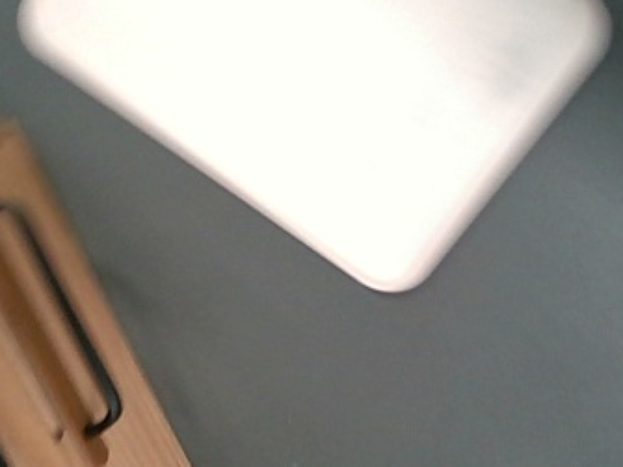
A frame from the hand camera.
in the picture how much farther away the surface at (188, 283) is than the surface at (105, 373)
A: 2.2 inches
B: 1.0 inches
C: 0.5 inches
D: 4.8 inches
D

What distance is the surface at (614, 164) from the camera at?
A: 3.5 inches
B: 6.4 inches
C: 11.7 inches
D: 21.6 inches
D

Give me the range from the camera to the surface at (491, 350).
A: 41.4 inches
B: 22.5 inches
B

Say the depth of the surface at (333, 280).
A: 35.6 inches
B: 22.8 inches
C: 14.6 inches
B

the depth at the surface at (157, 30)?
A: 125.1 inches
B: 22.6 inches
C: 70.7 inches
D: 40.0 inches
B

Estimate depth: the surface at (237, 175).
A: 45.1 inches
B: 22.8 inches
B

